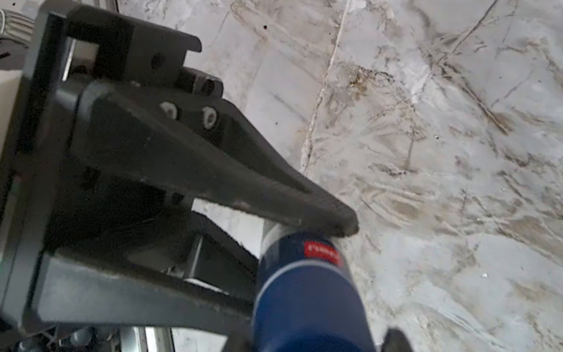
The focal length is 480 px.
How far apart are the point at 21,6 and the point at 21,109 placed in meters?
0.689

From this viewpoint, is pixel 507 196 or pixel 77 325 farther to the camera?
pixel 507 196

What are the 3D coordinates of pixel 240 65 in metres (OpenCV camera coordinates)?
(-0.042, -0.112, 0.508)

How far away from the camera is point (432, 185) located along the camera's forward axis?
0.382 metres

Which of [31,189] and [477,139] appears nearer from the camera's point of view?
[31,189]

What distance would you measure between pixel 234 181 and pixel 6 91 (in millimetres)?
70

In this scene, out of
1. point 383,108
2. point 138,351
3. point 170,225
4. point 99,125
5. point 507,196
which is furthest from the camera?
point 138,351

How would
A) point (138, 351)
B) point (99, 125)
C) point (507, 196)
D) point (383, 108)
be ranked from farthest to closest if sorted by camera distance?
point (138, 351)
point (383, 108)
point (507, 196)
point (99, 125)

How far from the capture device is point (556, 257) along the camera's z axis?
33.0cm

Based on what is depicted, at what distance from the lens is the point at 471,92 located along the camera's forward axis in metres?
0.382

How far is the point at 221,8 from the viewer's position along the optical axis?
546 millimetres

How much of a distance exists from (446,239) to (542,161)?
89 millimetres

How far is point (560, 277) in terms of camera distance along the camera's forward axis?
328 millimetres

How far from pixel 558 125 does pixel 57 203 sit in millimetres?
339

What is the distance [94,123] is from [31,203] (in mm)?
30

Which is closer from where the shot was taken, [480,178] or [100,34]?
[100,34]

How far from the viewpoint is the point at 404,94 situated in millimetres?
410

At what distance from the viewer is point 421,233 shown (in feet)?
1.241

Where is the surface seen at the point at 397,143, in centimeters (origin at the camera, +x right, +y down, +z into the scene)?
(9.9, -2.7, 40.4)

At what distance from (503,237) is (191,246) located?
26.1 cm

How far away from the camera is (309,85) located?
0.461m

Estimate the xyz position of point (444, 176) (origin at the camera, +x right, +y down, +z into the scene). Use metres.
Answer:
(0.129, -0.001, 0.379)

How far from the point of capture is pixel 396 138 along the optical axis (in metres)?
0.405
